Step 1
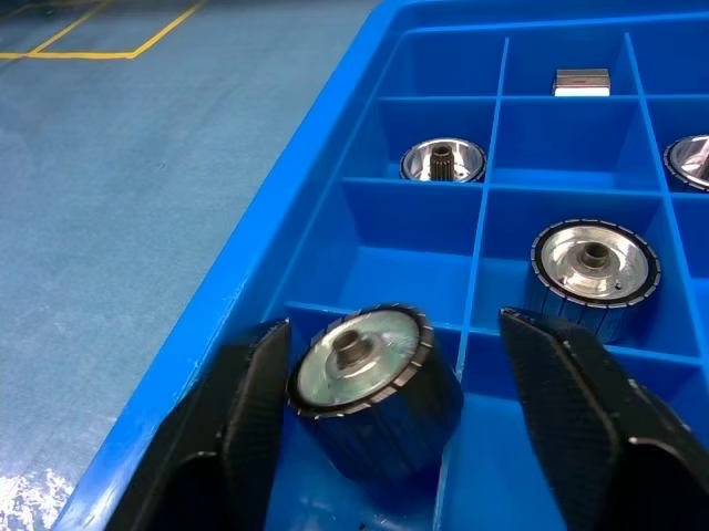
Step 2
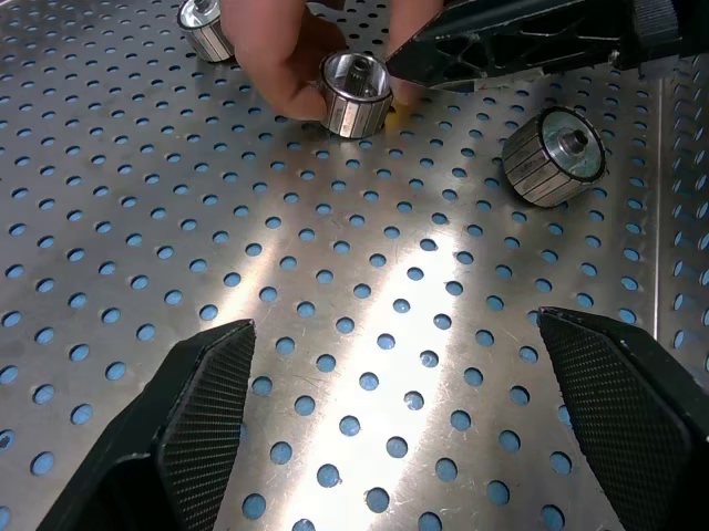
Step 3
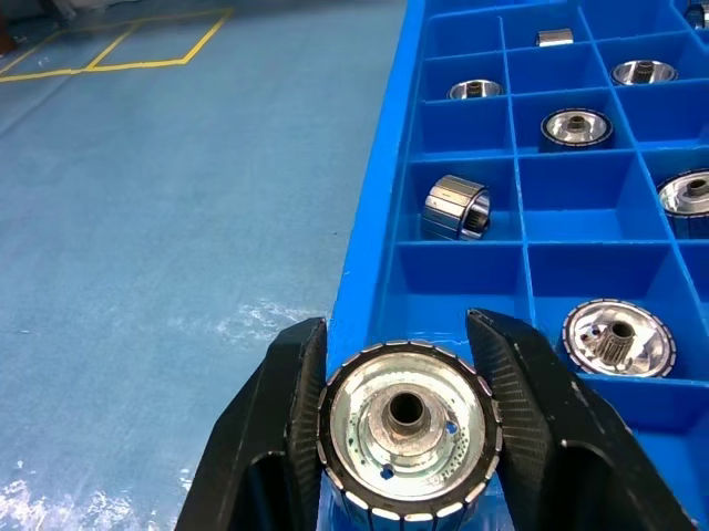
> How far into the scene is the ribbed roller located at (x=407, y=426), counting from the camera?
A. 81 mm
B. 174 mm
A. 81 mm
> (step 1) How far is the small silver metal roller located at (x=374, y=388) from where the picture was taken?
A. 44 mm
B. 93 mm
B. 93 mm
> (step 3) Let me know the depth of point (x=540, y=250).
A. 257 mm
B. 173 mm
B. 173 mm
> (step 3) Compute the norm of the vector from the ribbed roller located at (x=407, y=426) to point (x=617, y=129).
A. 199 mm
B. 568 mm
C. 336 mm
A. 199 mm
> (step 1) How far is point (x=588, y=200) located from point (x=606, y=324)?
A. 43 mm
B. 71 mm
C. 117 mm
A. 43 mm
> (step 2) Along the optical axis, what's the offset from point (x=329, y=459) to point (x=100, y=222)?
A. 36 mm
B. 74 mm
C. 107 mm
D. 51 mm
D. 51 mm
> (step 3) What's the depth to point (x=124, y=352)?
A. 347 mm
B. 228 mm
B. 228 mm
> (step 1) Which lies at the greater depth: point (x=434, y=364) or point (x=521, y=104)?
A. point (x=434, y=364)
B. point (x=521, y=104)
B. point (x=521, y=104)
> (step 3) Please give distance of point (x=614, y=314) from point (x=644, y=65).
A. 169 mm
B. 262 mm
A. 169 mm
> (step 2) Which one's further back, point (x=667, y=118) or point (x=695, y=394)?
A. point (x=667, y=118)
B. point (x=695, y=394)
A. point (x=667, y=118)
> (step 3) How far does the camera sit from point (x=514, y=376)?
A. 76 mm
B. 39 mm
A. 76 mm
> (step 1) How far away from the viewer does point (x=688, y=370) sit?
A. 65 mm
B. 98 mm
B. 98 mm
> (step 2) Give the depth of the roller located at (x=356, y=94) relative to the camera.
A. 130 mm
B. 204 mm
B. 204 mm
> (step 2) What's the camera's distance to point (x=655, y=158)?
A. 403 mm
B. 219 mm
B. 219 mm
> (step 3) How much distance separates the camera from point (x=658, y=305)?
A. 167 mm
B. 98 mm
A. 167 mm
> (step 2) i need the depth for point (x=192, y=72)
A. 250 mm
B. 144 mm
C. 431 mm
A. 250 mm
